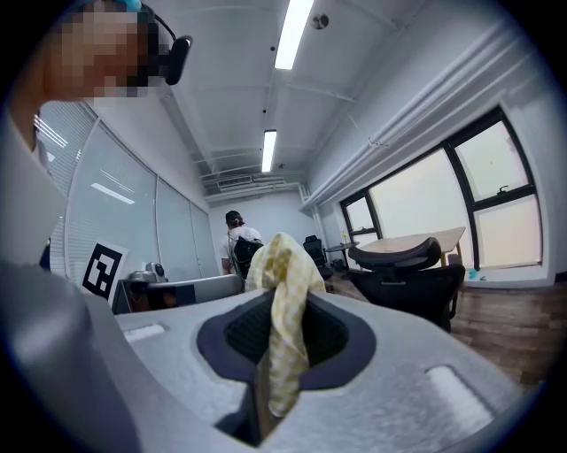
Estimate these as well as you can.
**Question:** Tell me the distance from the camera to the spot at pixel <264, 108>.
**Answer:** Roughly 2.06 m from the viewpoint.

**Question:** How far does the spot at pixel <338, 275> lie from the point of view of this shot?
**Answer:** 3.19 m or so.

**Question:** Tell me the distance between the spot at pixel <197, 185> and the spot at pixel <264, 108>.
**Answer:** Straight line: 2.44 m.

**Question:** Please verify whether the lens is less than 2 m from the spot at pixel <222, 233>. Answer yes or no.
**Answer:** No

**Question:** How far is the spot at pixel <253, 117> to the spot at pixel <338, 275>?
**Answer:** Just about 4.12 m.

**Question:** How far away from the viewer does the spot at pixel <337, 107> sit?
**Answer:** Around 2.12 m.

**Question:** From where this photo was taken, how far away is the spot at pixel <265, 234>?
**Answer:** About 4.03 m from the camera.

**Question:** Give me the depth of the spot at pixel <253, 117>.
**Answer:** That's 2.20 m.

